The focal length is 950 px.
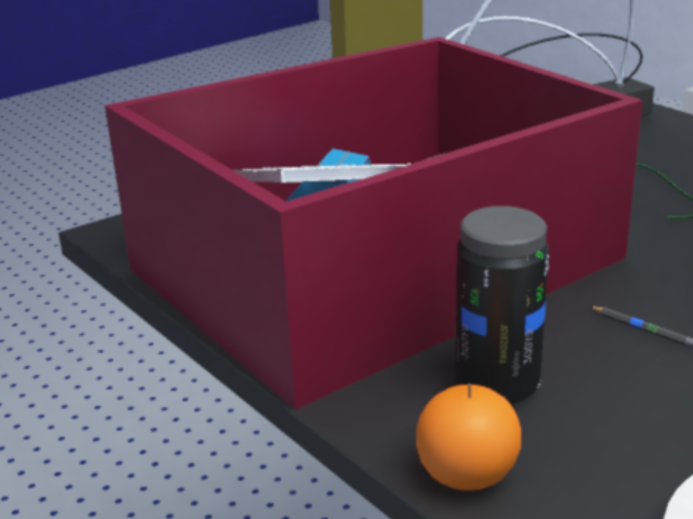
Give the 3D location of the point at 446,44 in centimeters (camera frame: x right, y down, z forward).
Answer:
(11.3, -24.4, 106.8)

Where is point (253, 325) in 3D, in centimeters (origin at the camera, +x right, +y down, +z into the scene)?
(-7.3, 5.2, 77.0)

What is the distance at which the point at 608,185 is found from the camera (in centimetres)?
89.0

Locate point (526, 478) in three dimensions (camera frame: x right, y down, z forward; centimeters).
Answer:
(12.7, 15.6, 66.6)

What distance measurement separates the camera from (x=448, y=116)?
110.5 cm

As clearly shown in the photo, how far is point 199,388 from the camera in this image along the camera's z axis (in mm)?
2253

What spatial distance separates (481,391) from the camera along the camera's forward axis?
0.650m

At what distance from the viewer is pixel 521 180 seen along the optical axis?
813 millimetres

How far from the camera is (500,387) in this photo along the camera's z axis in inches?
28.68

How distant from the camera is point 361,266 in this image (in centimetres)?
73.9

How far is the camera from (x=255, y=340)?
777mm

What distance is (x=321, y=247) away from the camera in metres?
0.708
